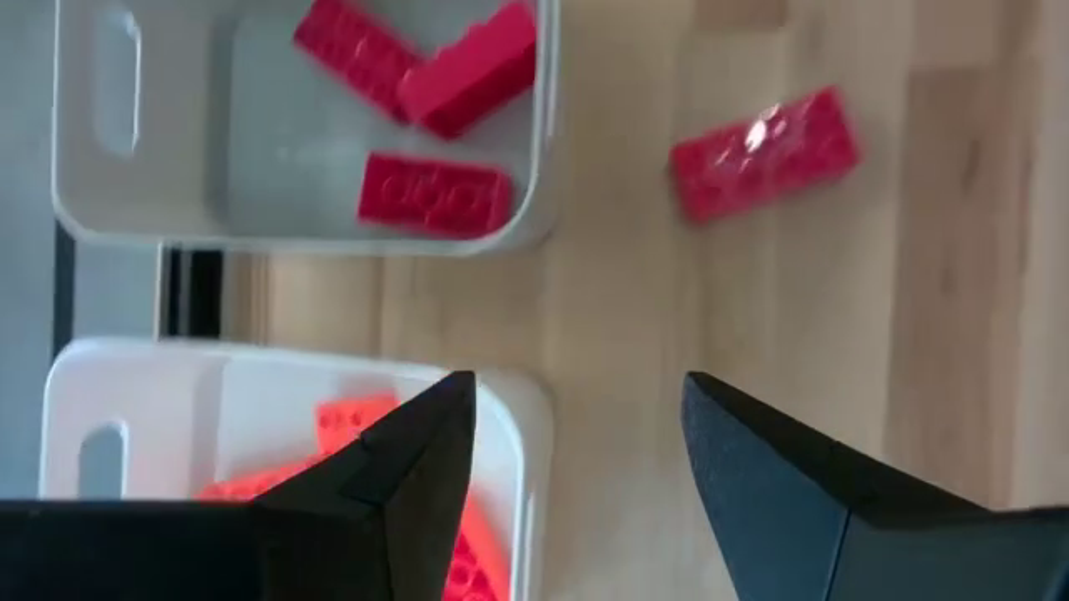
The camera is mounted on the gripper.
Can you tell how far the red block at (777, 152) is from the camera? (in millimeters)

I'd estimate 201 mm.

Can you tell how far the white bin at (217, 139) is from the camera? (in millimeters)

I'd estimate 270 mm.

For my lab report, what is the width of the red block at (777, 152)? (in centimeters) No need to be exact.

3 cm wide.

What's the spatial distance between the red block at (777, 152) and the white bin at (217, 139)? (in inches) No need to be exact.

My estimate is 10 in.

